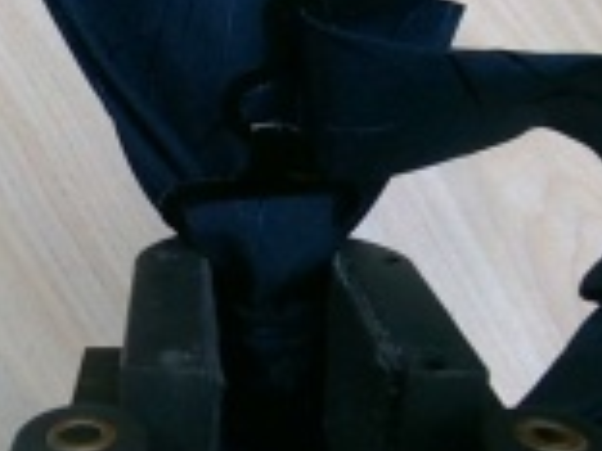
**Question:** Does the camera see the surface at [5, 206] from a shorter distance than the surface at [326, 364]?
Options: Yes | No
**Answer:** No

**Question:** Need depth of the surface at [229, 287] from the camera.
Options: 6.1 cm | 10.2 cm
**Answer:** 10.2 cm

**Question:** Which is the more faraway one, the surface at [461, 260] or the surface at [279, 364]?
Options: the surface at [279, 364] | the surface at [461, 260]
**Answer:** the surface at [461, 260]

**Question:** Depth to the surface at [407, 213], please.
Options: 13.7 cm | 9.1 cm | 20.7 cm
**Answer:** 20.7 cm

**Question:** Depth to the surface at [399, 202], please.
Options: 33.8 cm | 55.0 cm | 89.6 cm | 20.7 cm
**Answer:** 20.7 cm

